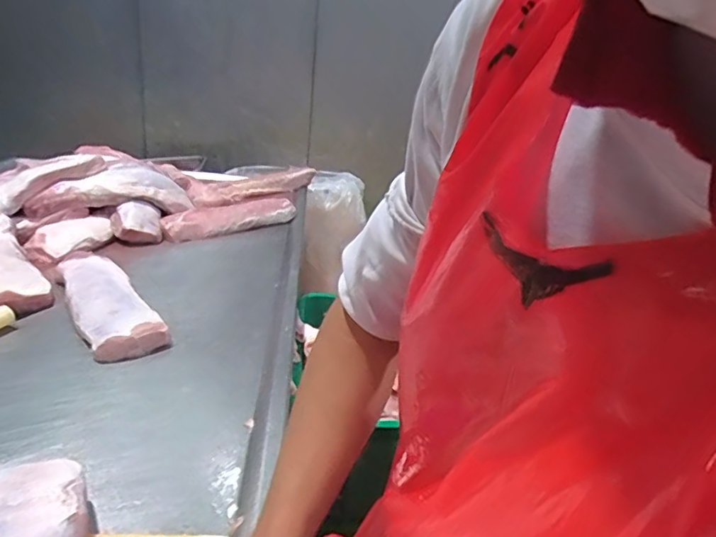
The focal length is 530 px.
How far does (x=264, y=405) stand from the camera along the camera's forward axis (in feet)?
2.69

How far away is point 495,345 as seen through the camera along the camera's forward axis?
0.24 meters

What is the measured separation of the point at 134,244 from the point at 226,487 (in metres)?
0.97

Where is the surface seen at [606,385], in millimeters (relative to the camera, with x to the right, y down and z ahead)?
(87, 41, 185)

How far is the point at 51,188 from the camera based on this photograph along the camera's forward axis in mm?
1451

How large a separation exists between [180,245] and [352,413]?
3.885ft

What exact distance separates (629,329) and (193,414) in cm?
75.0

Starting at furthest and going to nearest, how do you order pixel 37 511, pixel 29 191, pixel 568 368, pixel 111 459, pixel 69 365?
pixel 29 191 > pixel 69 365 > pixel 111 459 > pixel 37 511 > pixel 568 368

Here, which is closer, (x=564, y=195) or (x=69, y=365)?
(x=564, y=195)

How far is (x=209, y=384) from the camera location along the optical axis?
0.88m

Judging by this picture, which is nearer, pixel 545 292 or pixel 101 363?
pixel 545 292

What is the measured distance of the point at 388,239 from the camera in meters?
0.41

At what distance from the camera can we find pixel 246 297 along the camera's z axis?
1.21 m

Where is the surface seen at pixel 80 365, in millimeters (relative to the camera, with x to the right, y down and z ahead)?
(-478, 168, 916)

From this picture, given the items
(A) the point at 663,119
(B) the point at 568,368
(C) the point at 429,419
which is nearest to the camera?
(A) the point at 663,119

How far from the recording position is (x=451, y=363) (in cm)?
27.5

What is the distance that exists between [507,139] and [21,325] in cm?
107.0

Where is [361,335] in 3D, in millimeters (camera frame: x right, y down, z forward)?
(3, 59, 466)

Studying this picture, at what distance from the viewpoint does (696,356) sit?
0.15 meters

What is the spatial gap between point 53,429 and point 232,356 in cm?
30.3

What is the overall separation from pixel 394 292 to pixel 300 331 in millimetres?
791

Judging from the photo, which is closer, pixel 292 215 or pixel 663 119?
pixel 663 119

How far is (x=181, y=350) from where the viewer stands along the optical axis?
976 mm
